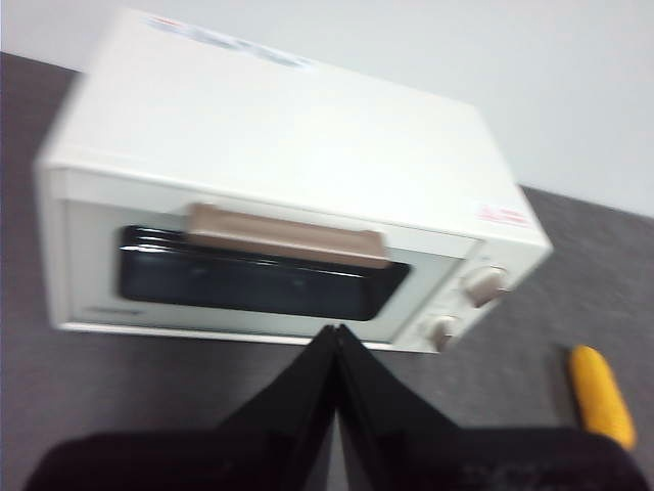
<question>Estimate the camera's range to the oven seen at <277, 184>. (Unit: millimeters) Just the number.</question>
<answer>318</answer>
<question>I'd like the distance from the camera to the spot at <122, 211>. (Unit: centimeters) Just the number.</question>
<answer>29.8</answer>
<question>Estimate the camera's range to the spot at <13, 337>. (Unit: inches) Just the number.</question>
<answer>15.5</answer>
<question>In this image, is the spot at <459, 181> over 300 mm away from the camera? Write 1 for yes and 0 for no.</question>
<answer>1</answer>
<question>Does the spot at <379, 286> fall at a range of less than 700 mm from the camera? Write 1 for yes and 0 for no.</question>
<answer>1</answer>
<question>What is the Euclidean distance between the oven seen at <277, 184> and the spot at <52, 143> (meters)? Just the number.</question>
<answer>0.136</answer>
